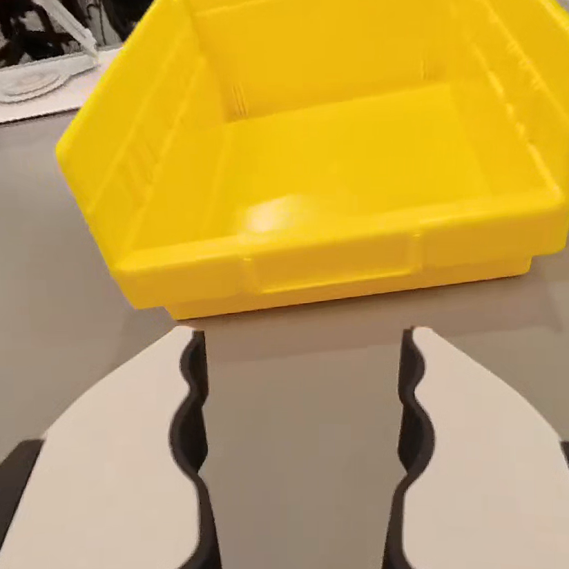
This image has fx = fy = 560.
As for the spot at pixel (x=178, y=449) and the spot at pixel (x=552, y=313), the farther away is the spot at pixel (x=552, y=313).
The range from the camera to the spot at pixel (x=560, y=75) is 0.237 meters.
Between the spot at pixel (x=150, y=105) and the spot at pixel (x=293, y=527), the one closer to the camera is the spot at pixel (x=293, y=527).
The distance between the lens and the spot at pixel (x=16, y=506) is 0.076 meters.
In this image, the depth of the spot at pixel (x=311, y=488) is roughly 0.208 meters.
The 3D distance between the spot at pixel (x=552, y=313) and the spot at pixel (x=293, y=527) comes to 0.155 meters.
The Euclidean distance from the spot at pixel (x=16, y=506) to the spot at pixel (x=560, y=75) measures 0.247 meters.
